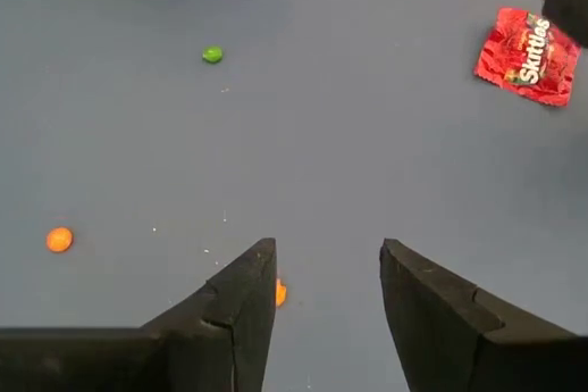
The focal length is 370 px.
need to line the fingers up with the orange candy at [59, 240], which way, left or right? Left.
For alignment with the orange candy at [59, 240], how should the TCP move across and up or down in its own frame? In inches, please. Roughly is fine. Left 6in; down 2in.
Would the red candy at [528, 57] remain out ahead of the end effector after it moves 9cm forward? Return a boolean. True
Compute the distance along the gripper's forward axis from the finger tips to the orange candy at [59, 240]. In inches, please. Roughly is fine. 4in.
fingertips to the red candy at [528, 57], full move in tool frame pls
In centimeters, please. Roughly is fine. Right 17cm; up 5cm; forward 21cm.
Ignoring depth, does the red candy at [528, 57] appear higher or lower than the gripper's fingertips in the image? Higher.
